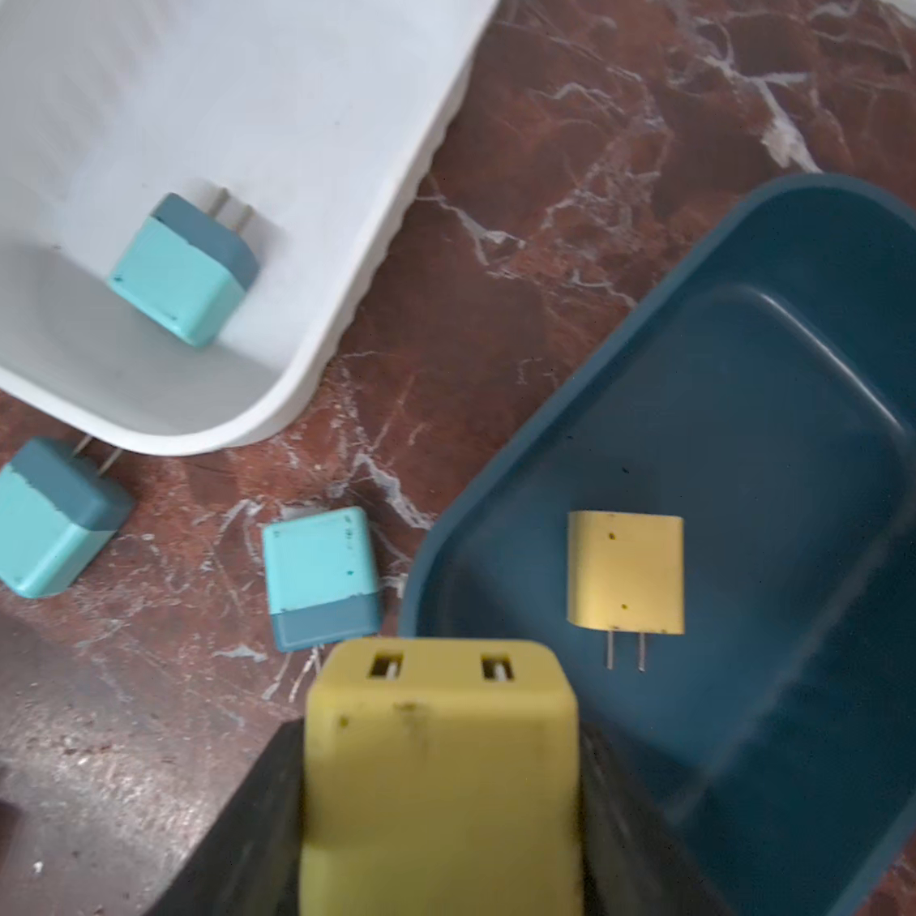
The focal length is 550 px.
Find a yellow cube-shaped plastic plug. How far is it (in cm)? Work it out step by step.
Location: (434, 828)
Edges: (305, 777), (577, 777)
Span in pixels = 577 − 305 = 272 px
Physical span ≈ 3.8 cm
Depth = focal length × physical span / span in pixels = 550 × 3.8 / 272 = 7.7 cm
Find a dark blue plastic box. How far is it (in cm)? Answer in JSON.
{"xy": [770, 414], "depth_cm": 25.1}
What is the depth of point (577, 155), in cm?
27.2
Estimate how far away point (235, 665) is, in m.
0.23
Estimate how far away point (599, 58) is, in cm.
28.1
